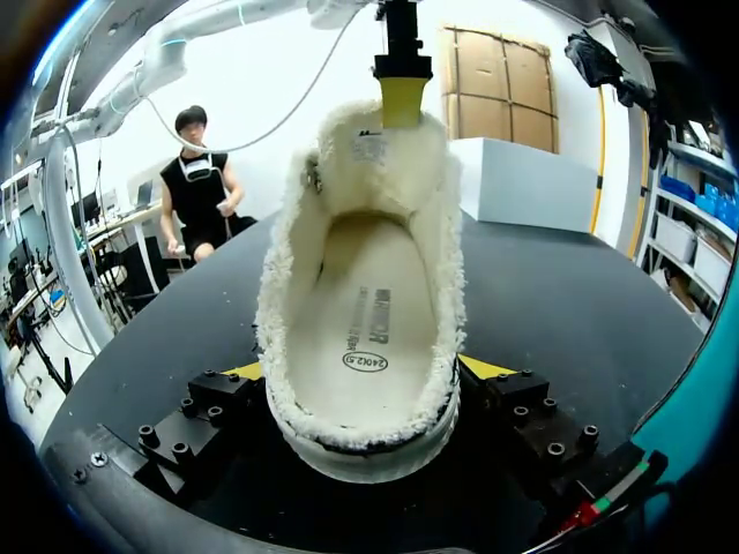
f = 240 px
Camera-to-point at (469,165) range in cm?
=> Measured from the camera, the point at (469,165) is 38.2 cm away.
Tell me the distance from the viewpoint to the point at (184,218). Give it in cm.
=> Relative to the camera, the point at (184,218) sits at a depth of 101.5 cm.
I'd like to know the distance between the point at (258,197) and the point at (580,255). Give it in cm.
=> The direct distance between the point at (258,197) and the point at (580,255) works out to 183.5 cm.
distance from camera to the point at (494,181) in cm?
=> From the viewpoint of this photo, the point at (494,181) is 33.9 cm away.
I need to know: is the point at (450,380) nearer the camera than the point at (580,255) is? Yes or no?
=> yes
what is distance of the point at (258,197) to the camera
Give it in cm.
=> The photo places the point at (258,197) at a depth of 160.1 cm.
